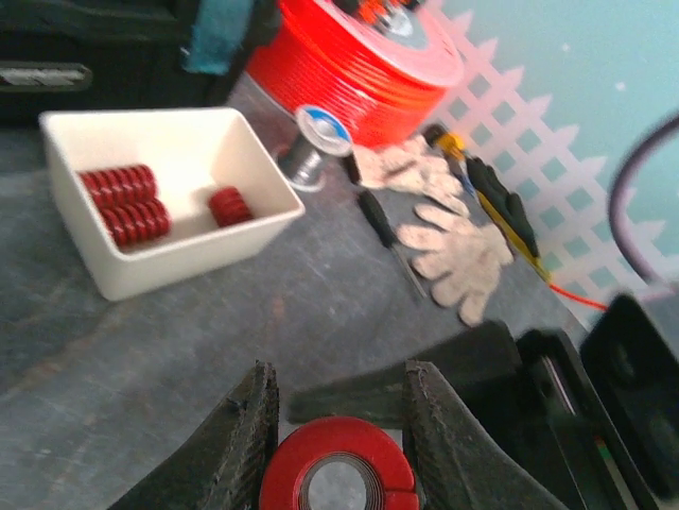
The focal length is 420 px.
Q1. Which one is more in the foreground, point (181,279) or the large spring at (337,468)? Use a full sentence.
A1. The nearer to the camera, of point (181,279) and the large spring at (337,468), is the large spring at (337,468).

Q2. Which one is more in the foreground, the white bin at (159,271) or point (174,482)? Use a full sentence.
A2. The nearer to the camera, of the white bin at (159,271) and point (174,482), is point (174,482).

Q3. Which one is more in the foreground, point (554,381) or point (553,176)? Use a full sentence.
A3. The nearer to the camera, of point (554,381) and point (553,176), is point (554,381).

Q4. Which one is more in the foreground, point (341,370) or point (33,256)? Use a full sentence.
A4. The nearer to the camera, of point (341,370) and point (33,256), is point (33,256).

Q5. Depth of point (411,406) from the viewer? Use a full sentence.
A5. The z-distance from the camera to point (411,406) is 8.9 centimeters.

Q6. Measure the large spring at (337,468) to the white bin at (159,271), straight line. Use a full sentence.
A6. distance from the large spring at (337,468) to the white bin at (159,271) is roughly 23.5 centimeters

Q7. Calculate the distance from point (33,256) to point (411,406). Use a full sentence.
A7. The segment joining point (33,256) and point (411,406) has a length of 29.0 centimeters.

Q8. Please give distance of point (554,381) from point (341,370). Use a full sentence.
A8. The straight-line distance between point (554,381) and point (341,370) is 23.5 centimeters.

